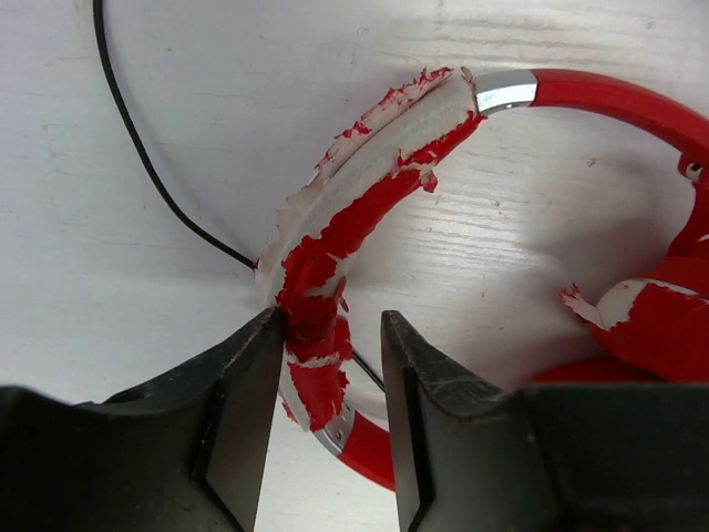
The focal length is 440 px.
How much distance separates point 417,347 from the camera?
0.105 metres

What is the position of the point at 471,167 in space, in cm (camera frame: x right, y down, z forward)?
(4.4, -3.6, 15.3)

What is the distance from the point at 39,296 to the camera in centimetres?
18.1

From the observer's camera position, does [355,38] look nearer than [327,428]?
Yes

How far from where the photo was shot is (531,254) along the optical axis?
0.167 m

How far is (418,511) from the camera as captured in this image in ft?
0.255

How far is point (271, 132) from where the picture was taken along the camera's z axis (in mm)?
149

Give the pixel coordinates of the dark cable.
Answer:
(145, 155)

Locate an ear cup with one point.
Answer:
(654,326)

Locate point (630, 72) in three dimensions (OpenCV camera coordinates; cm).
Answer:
(9.2, -6.4, 13.8)

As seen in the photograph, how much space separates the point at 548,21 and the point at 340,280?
103 mm

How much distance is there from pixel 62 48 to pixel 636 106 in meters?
0.176

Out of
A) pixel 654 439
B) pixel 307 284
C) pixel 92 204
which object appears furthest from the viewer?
pixel 92 204

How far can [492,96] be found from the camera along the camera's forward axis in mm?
115

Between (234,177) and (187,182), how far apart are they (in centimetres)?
1.7

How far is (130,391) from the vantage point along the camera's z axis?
80mm

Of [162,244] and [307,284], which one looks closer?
[307,284]

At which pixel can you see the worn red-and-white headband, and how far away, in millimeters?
(366, 178), 117 millimeters

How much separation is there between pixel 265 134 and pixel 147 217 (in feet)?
0.184

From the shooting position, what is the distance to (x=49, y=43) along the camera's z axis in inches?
5.45
